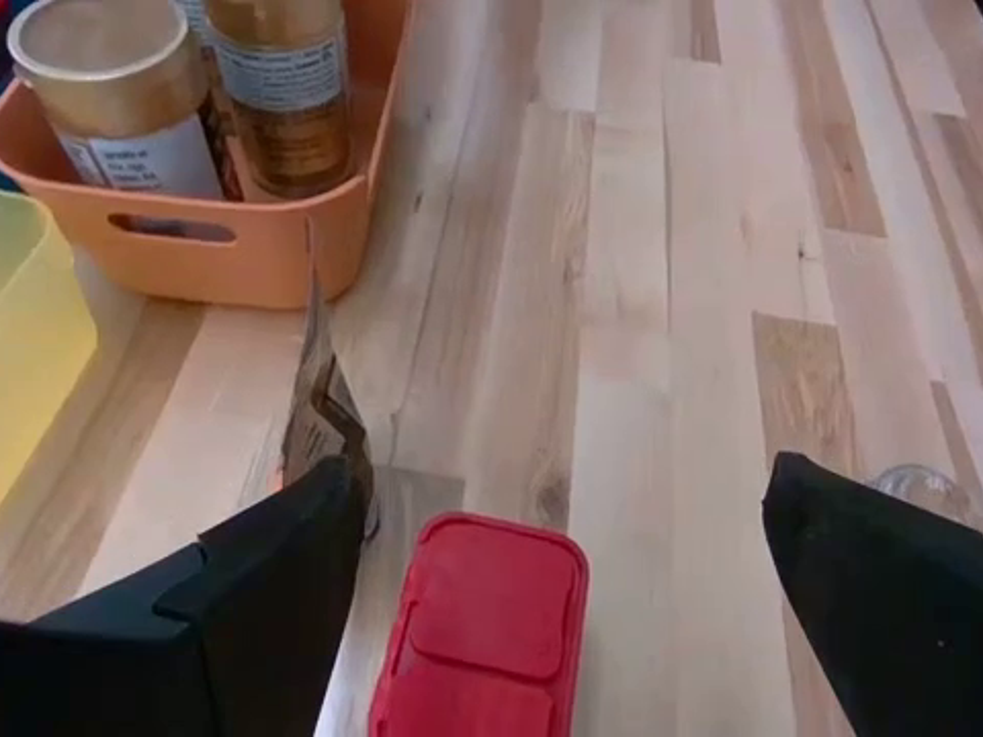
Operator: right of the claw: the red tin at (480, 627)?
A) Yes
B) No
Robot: B
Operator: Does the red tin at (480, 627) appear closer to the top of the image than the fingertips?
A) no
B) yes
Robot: A
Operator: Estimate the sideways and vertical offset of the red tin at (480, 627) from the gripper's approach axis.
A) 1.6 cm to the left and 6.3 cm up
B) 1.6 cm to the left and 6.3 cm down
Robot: B
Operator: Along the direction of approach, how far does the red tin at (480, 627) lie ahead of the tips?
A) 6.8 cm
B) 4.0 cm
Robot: B
